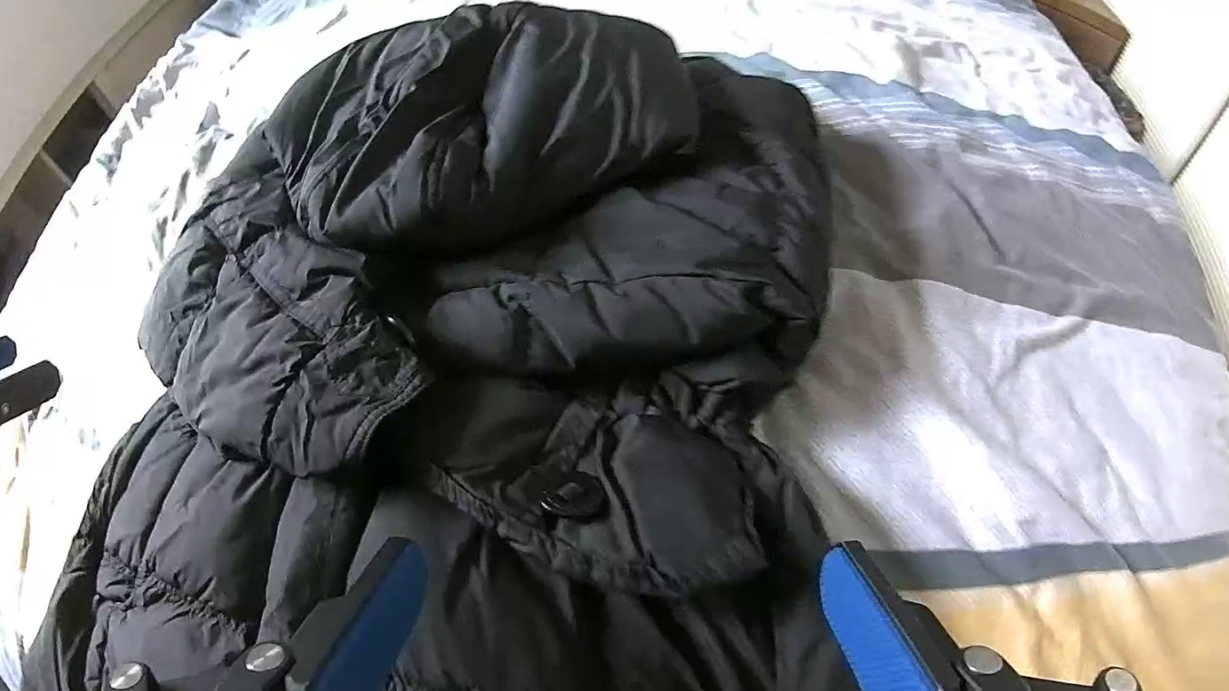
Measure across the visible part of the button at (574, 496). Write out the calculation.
Physical size ≈ 2.8 cm
Opposite edges: (548, 485), (604, 509)
Size in the image = sqrt((604 - 548)^2 + (509 - 485)^2) = 61 px
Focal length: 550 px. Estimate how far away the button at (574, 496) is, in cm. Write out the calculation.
Distance from the camera = focal length * physical size / size in the image = 550 * 2.8 / 61 = 25.2 cm
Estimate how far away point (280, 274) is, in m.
0.274
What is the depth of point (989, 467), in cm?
28.3
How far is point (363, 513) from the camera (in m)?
0.255
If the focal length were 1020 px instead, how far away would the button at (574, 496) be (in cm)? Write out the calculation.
Distance from the camera = focal length * physical size / size in the image = 1020 * 2.8 / 61 = 46.8 cm
